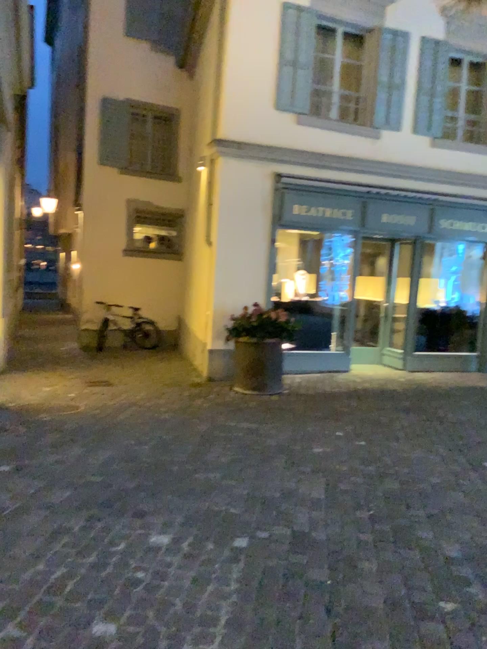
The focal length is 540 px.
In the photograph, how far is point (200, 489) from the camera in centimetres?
328

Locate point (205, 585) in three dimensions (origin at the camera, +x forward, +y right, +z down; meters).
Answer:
(2.21, -0.15, 1.11)

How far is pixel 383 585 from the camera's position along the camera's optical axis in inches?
90.6

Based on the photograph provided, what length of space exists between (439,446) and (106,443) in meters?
2.72

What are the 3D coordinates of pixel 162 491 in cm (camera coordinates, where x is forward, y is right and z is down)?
(320, -48, 104)

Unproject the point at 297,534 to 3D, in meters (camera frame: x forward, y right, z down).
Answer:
(2.74, 0.28, 1.11)

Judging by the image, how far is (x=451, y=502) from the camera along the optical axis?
3.31 meters

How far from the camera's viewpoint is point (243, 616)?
202 centimetres

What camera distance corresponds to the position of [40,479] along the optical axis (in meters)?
3.27

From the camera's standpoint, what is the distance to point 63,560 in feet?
7.69

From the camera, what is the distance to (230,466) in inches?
147

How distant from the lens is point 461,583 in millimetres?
2355

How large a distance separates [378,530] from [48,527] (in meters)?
1.70

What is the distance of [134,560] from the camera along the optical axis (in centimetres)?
238
